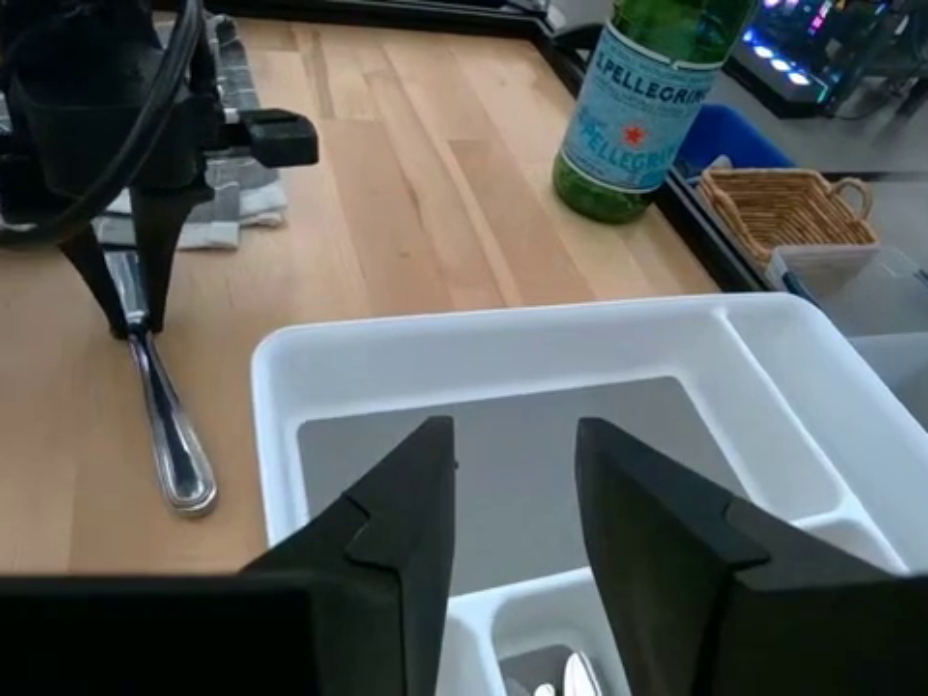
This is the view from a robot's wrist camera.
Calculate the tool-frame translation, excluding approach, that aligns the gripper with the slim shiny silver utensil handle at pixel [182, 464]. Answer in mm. 127 to the left and 83 down
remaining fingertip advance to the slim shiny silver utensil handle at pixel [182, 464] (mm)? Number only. 139
